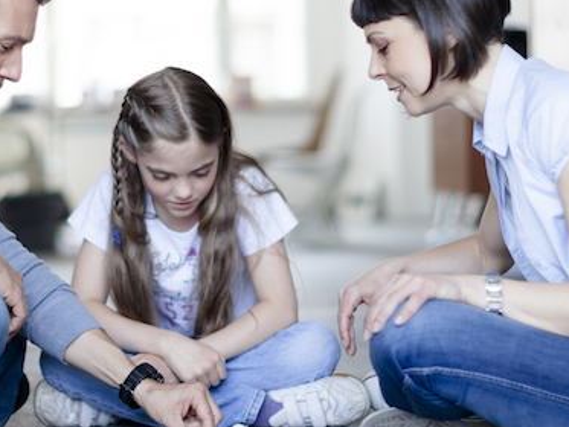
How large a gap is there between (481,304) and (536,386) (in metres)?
0.13

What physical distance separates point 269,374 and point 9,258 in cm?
50

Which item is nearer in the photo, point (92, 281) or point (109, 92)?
point (92, 281)

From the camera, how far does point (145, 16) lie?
8.58m

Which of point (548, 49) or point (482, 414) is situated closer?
point (482, 414)

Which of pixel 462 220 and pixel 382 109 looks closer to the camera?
pixel 462 220

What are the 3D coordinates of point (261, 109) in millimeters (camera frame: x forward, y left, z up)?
(8562, 199, 895)

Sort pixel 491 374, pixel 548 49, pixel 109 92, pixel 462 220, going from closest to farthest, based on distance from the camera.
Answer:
pixel 491 374 < pixel 548 49 < pixel 462 220 < pixel 109 92

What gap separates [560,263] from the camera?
147 centimetres

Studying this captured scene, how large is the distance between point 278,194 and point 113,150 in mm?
324

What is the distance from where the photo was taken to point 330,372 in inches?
72.3

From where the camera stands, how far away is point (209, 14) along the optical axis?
8.69 m

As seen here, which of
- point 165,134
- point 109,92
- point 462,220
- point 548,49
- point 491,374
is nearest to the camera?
point 491,374

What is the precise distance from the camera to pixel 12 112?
629 centimetres

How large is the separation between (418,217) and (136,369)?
6.86 m

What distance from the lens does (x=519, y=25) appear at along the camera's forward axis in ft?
15.4

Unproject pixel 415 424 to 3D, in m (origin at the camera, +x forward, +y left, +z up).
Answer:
(1.49, -0.19, -0.31)

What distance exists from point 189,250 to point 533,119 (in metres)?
0.72

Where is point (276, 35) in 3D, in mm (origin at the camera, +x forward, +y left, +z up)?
(8791, 70, 1561)

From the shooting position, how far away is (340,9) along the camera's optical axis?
342 inches

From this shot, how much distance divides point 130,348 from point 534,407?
2.34 ft

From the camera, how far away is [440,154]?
632 centimetres

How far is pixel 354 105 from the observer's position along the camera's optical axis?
5845 millimetres
